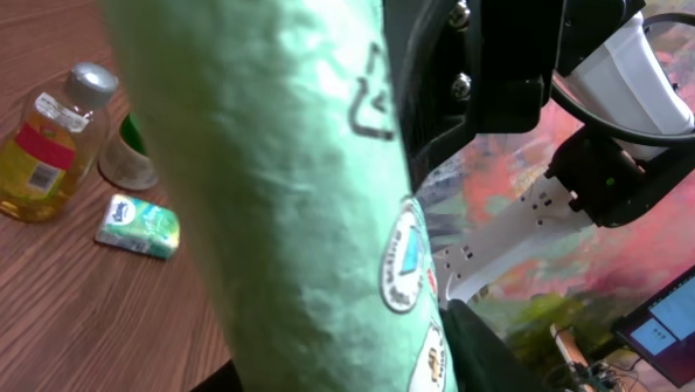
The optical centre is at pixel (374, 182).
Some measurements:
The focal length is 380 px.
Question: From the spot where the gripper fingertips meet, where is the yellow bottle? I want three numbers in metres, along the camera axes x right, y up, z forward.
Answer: [-0.266, 0.060, 0.214]

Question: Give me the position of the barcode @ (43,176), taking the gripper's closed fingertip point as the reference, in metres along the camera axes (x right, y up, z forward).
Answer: [-0.282, 0.039, 0.227]

